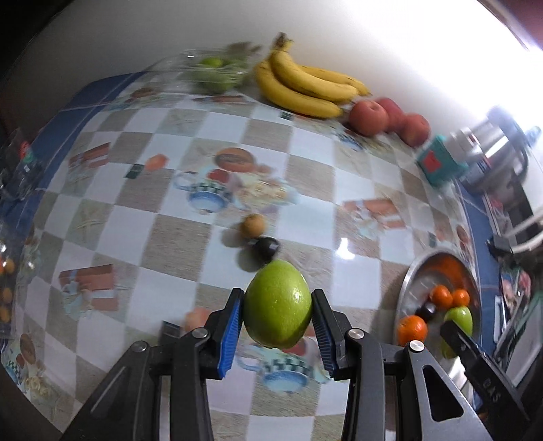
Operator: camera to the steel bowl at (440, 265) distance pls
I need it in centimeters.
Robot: 23.7 cm
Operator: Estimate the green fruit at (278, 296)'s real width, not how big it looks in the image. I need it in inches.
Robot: 1.4 in
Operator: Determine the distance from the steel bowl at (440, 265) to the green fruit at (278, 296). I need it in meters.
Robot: 0.281 m
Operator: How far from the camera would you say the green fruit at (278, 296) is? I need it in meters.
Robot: 0.100 m
